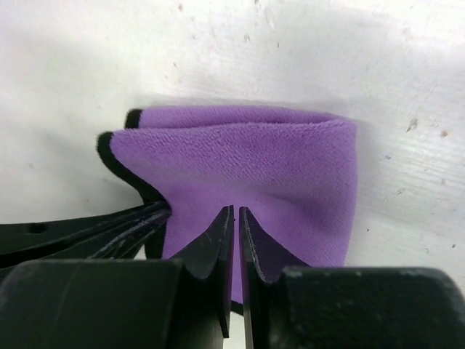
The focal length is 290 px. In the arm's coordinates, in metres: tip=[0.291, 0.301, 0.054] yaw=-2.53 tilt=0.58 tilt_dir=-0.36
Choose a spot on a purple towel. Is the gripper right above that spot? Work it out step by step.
Purple towel: pixel (283, 163)
Spot straight below the gripper: (252, 190)
Offset right in the image: about 0.019 m
Offset up in the image: about 0.022 m
Image right, in the arm's axes = (cos(yaw), sin(yaw)) = (cos(-2.53), sin(-2.53)) = (-0.819, -0.574)
Image up, in the arm's axes = (-sin(yaw), cos(yaw)) = (0.574, -0.819)
Move = offset right * image right + offset up * image up = 0.019 * (-0.819, -0.574) + 0.022 * (0.574, -0.819) = (-0.003, -0.029) m
Target = tip + move = (0.291, 0.301) + (-0.003, -0.029) = (0.288, 0.272) m
Distance to move = sqrt((-0.003)^2 + (-0.029)^2) = 0.029 m
Lined up (within 0.02 m)? 0.029 >= 0.02, so no
